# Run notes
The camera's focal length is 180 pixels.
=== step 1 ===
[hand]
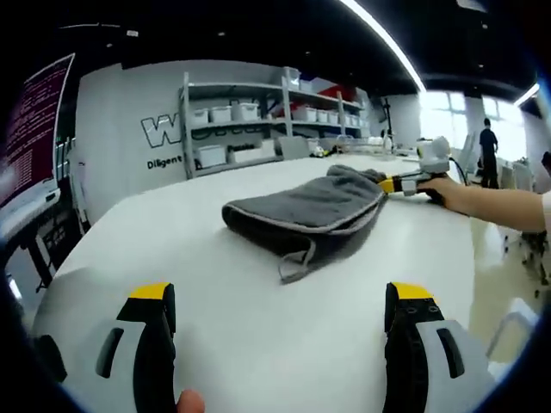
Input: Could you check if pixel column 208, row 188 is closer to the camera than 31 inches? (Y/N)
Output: Y
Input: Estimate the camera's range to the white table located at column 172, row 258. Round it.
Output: The white table located at column 172, row 258 sits about 8 inches away.
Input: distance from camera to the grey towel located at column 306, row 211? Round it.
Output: Estimated at 9 inches.
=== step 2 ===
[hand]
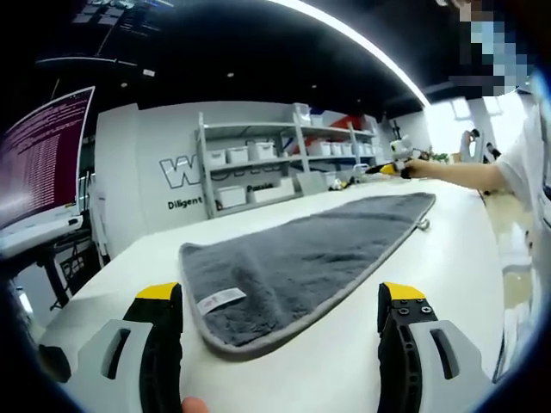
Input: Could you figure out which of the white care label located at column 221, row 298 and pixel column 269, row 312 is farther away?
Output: The white care label located at column 221, row 298 is farther.
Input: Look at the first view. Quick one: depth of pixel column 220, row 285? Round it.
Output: Estimated at 6 inches.
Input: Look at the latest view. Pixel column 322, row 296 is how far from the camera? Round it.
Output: 6 inches.
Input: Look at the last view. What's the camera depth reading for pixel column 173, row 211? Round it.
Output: 94 inches, roughly.
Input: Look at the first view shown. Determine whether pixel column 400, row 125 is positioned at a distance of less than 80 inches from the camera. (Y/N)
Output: N
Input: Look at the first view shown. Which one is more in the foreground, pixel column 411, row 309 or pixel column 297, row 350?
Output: Closer: pixel column 411, row 309
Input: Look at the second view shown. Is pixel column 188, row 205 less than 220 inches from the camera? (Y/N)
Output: Y
